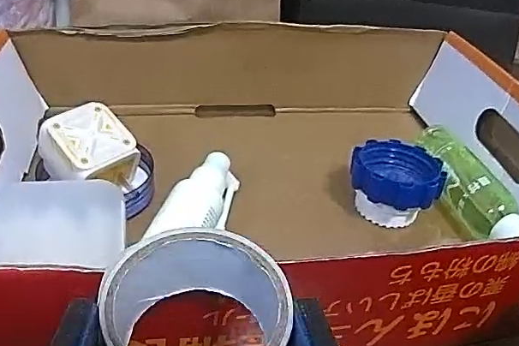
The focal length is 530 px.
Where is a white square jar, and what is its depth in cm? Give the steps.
Location: (87, 146)
Endpoints: (38, 133), (138, 153)
Apparent span = √((138 − 38)² + (153 − 133)²) = 102 px
Physical span ≈ 5.4 cm
Depth = focal length × physical span / apparent span = 530 × 5.4 / 102 = 28.1 cm
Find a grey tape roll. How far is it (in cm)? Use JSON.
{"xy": [194, 330], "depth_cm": 17.4}
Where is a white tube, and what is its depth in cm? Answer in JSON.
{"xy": [197, 193], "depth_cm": 25.7}
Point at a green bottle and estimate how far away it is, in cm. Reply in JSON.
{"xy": [471, 180], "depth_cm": 26.5}
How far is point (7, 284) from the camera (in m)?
0.15
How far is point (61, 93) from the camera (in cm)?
36.2
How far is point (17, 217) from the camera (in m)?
0.23
